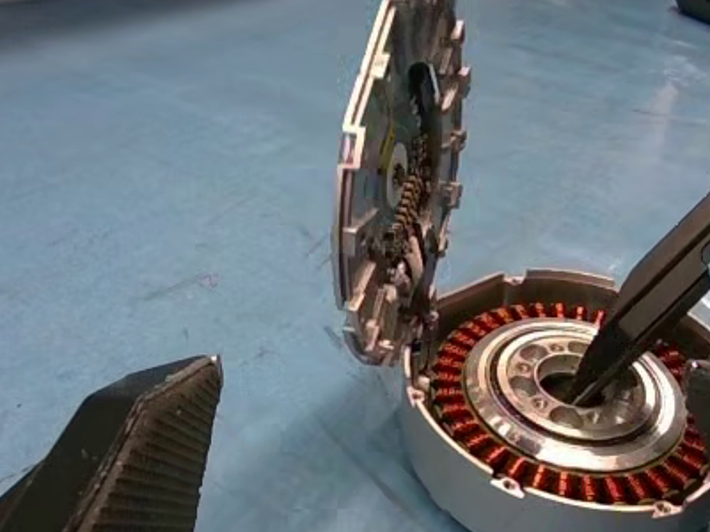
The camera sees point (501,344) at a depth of 7.8 in.
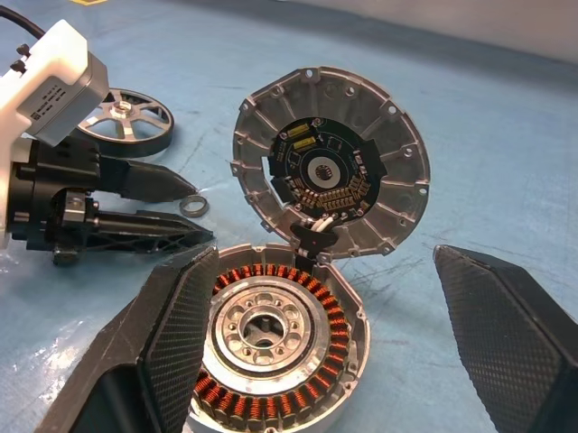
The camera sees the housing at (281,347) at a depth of 6.2 in.
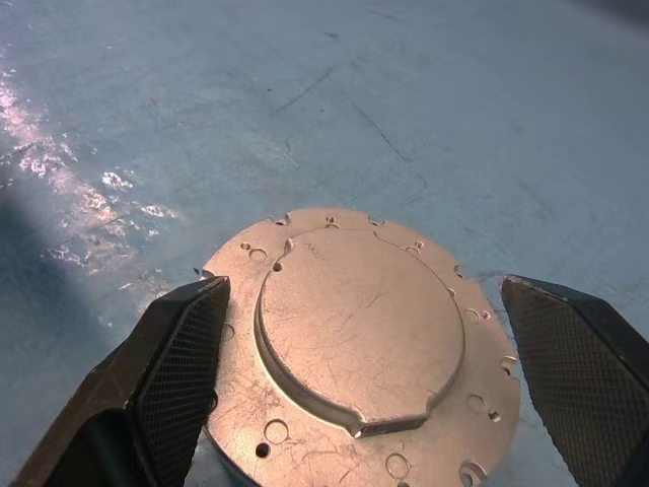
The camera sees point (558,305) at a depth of 3.1 in.
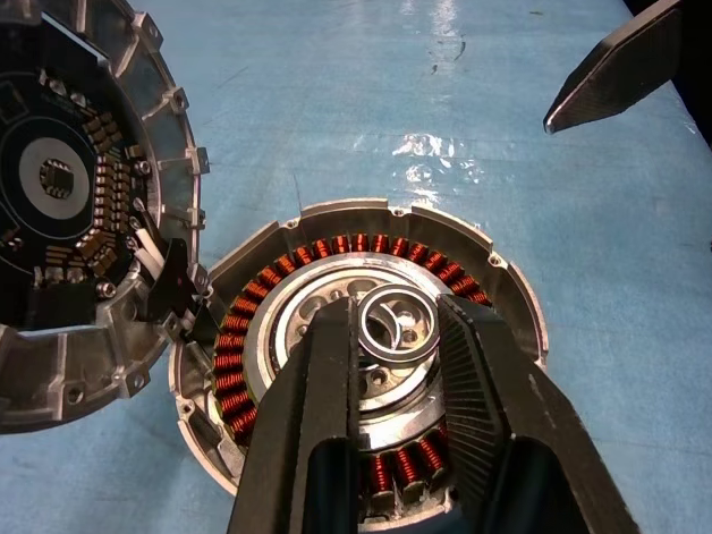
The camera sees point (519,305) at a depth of 4.7 in.
